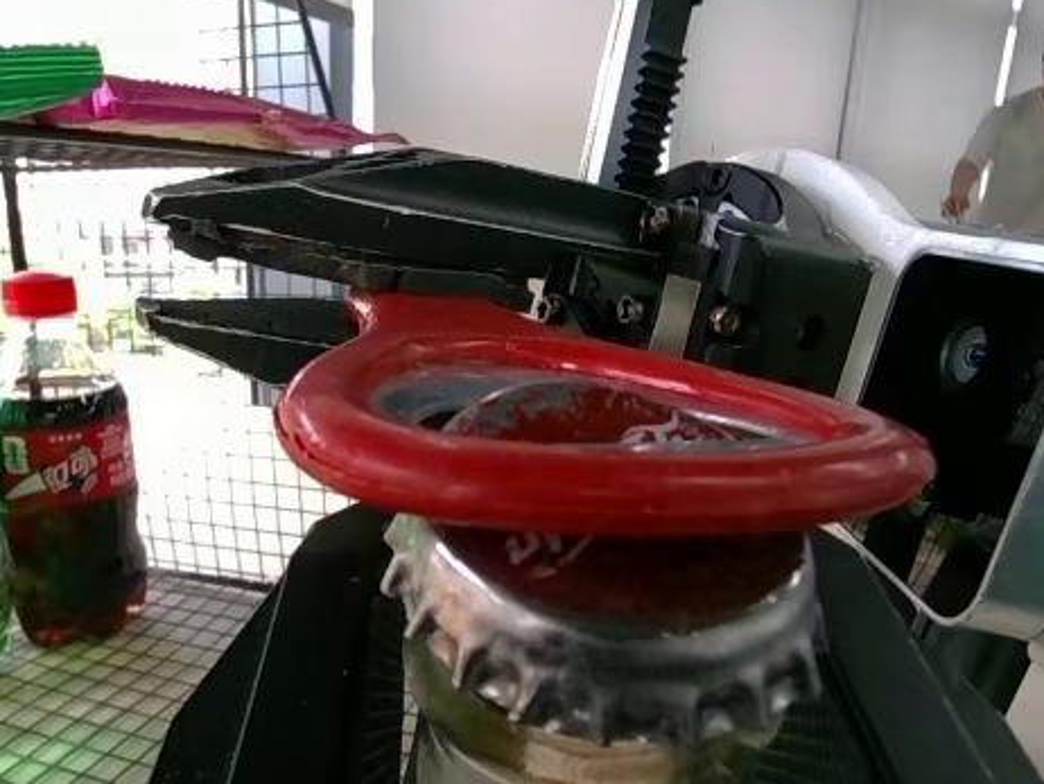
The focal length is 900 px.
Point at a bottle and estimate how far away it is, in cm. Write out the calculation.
Location: (55, 407)
Opposite edges: (38, 272), (88, 637)
Size in the image = √((88 - 38)² + (637 - 272)²) = 368 px
True size ≈ 15.6 cm
Depth = focal length × true size / size in the image = 900 × 15.6 / 368 = 38.2 cm
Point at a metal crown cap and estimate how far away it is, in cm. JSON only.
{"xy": [602, 604], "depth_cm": 6.1}
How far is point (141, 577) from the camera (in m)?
0.407
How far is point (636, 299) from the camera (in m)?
0.127
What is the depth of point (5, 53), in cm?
17.7
